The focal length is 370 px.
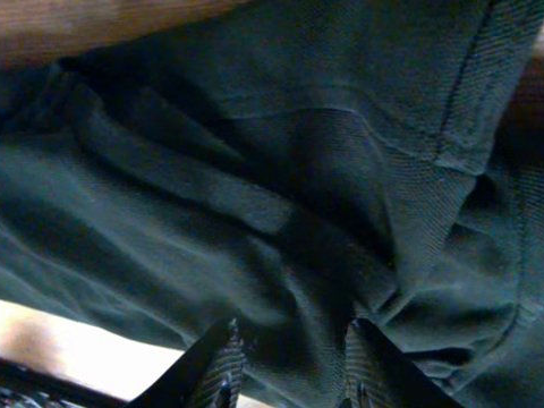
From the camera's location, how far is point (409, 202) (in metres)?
0.100

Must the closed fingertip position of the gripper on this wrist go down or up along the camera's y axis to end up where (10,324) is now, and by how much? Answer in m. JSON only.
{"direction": "down", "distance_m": 0.098}

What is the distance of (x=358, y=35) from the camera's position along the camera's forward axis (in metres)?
0.093

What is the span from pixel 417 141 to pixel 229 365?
7.3cm

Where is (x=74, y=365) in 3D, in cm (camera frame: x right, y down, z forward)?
(-22.6, 18.6, 43.3)

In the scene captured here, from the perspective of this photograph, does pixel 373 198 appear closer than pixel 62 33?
Yes

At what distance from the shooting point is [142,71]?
138 mm

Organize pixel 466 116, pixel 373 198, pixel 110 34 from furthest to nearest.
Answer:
pixel 110 34 → pixel 373 198 → pixel 466 116

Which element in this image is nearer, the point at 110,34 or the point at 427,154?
the point at 427,154

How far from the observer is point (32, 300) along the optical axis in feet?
1.059

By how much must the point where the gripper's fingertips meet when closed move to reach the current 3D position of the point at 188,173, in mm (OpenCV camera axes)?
(-34, -45, 35)

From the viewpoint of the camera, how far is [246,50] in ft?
0.377

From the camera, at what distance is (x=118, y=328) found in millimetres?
283

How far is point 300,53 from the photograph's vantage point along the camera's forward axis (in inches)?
4.19

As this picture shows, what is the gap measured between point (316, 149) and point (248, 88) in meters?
0.030

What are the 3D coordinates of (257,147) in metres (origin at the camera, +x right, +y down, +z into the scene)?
(-0.005, -0.019, 0.126)

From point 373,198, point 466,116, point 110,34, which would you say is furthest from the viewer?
point 110,34

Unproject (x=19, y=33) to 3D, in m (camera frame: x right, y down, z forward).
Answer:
(-0.103, -0.070, 0.156)

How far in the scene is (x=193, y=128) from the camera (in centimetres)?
12.9

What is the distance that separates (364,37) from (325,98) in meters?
0.021

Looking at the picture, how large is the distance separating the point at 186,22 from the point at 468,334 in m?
0.163

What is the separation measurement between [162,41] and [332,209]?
0.082 m

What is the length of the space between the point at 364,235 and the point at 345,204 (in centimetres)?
1.2

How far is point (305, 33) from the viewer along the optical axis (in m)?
0.103

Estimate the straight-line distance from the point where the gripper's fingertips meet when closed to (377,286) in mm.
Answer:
37

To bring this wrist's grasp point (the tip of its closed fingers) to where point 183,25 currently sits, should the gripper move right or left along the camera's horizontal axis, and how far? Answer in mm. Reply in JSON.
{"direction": "left", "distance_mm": 35}

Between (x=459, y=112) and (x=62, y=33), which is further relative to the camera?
(x=62, y=33)
